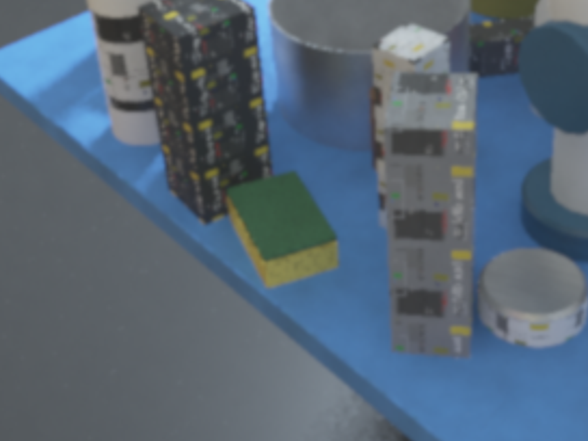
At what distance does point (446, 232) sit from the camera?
0.857 metres

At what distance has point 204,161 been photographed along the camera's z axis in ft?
3.411

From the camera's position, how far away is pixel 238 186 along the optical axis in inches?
41.89

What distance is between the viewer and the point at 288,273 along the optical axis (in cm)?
100.7

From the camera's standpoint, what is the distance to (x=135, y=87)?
1.143m

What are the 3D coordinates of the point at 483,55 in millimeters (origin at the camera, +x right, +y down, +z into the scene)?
(196, -172, 1221)

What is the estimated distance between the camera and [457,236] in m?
0.858

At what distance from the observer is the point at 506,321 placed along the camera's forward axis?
3.045ft

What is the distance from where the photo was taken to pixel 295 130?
1.189 meters

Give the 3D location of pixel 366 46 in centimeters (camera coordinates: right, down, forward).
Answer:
(8.0, -19.3, 129.6)

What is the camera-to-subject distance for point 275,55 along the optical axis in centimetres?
115.9
